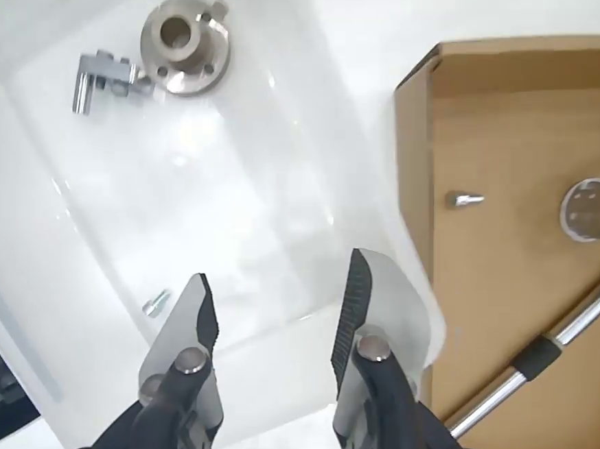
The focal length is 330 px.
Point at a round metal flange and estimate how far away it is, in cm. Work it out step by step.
Pixel: (183, 41)
Opposite edges: (141, 45), (229, 45)
Apparent size = 229 - 141 = 88 px
True size ~ 5.7 cm
Distance = focal length * true size / apparent size = 330 * 5.7 / 88 = 21.4 cm
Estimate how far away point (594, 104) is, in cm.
20.9
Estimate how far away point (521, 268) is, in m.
0.238
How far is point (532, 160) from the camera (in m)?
0.221
